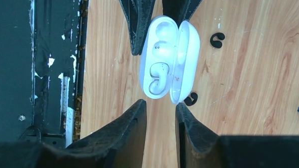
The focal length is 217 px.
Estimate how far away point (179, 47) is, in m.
0.165
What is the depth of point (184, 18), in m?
0.165
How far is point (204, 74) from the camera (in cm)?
38.5
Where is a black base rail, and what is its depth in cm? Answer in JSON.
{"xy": [33, 34], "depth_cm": 31.7}
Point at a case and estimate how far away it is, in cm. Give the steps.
Pixel: (184, 55)
Edge pixels: (160, 97), (177, 24)
Apparent span = √((177 − 160)² + (97 − 24)²) = 75 px
True span ≈ 6.0 cm
Distance from the camera = focal length × true span / apparent span = 217 × 6.0 / 75 = 17.4 cm
